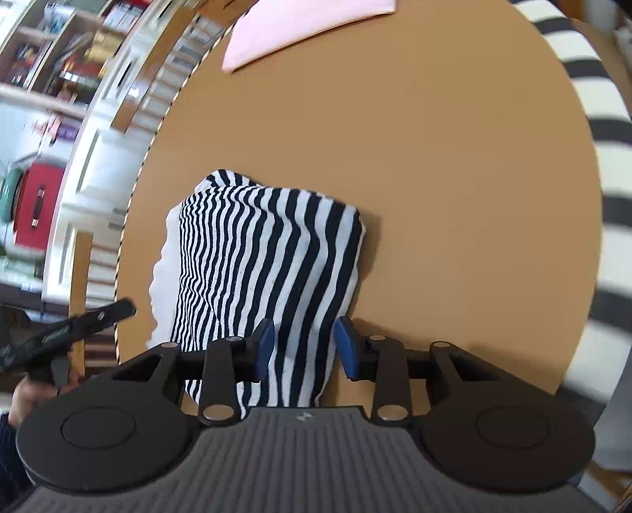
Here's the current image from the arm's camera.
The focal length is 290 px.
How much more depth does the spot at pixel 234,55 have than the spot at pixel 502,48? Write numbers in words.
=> twenty-six centimetres
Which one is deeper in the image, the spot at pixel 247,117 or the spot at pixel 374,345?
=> the spot at pixel 247,117
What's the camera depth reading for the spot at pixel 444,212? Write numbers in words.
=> sixteen centimetres
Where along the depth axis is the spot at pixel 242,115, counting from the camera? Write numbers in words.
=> thirty-four centimetres
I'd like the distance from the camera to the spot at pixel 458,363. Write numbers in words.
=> eight centimetres
